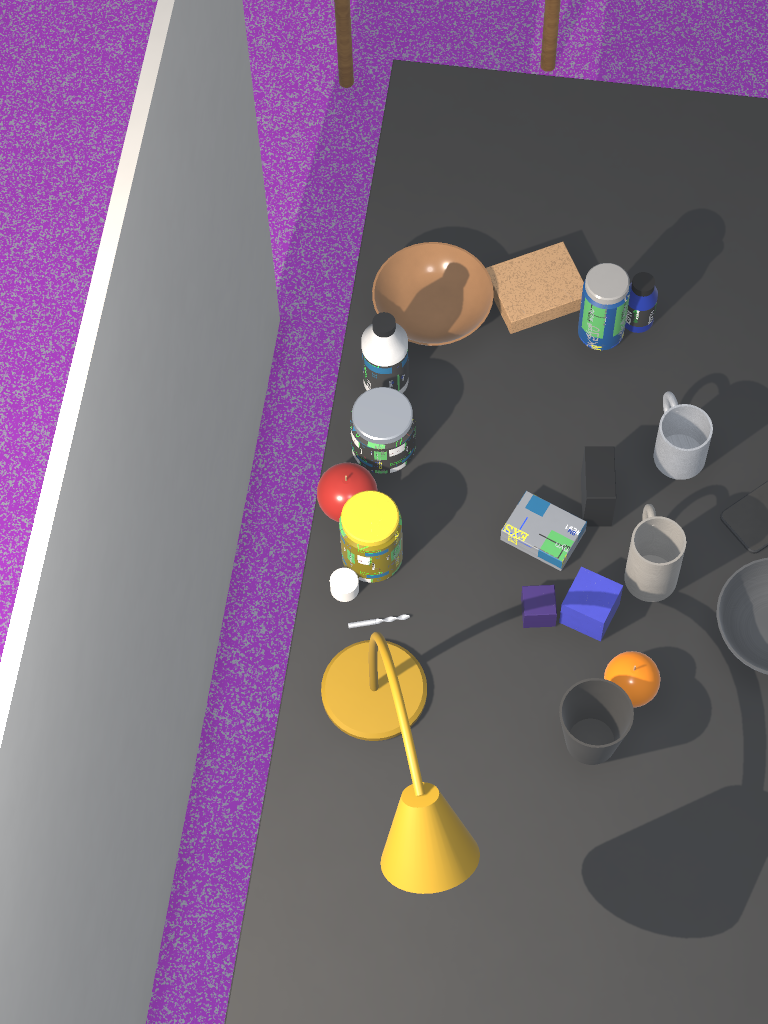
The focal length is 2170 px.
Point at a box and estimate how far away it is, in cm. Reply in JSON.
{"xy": [543, 530], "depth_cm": 276.0}
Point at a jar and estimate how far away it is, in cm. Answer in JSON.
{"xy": [371, 536], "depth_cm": 266.1}
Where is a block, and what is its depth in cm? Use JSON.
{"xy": [539, 606], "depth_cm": 270.1}
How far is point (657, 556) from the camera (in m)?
2.769
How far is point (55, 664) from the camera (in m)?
2.395
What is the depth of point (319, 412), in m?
3.770
